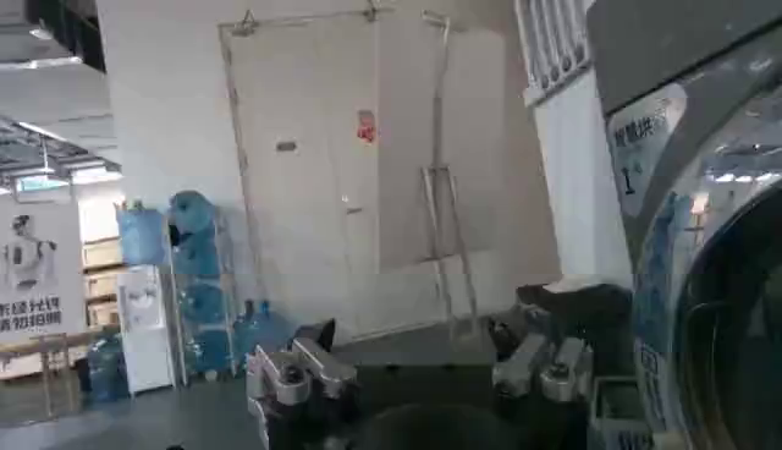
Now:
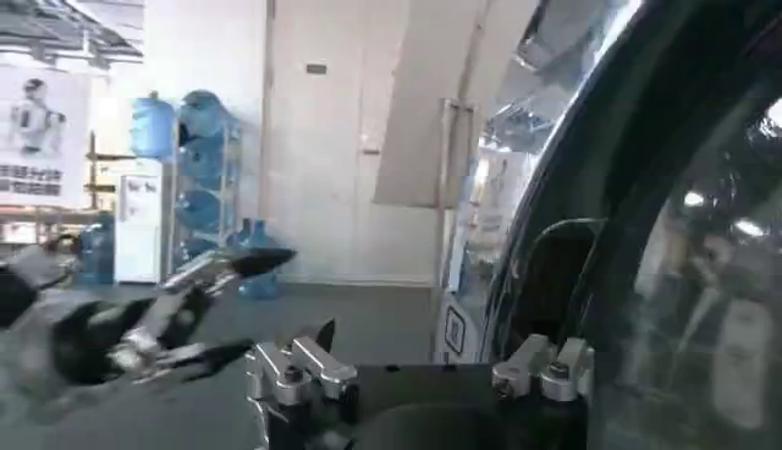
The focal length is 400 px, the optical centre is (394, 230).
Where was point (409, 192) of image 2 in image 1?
[410, 252]
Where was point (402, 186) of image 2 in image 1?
[403, 248]
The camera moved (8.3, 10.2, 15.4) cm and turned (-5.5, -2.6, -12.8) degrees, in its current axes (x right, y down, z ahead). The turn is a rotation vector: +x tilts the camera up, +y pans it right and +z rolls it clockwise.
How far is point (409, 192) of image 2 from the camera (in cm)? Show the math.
Match in image 1: (410, 252)
Lens distortion: small
Without the rotation = (410, 252) rotated by (5.5, 2.6, 12.8) degrees = (427, 219)
Parallax in y = 219 - 192 = 27 px
Pixels from centre = 219 - 230 = -11 px
Depth = (focal length * move down - pixels from centre * move ahead) / parallax = (400 * 10.2 - (-11) * 15.4) / 27 = (4080 - (-169.4)) / 27 = 4249.4 / 27 = 157.4 cm
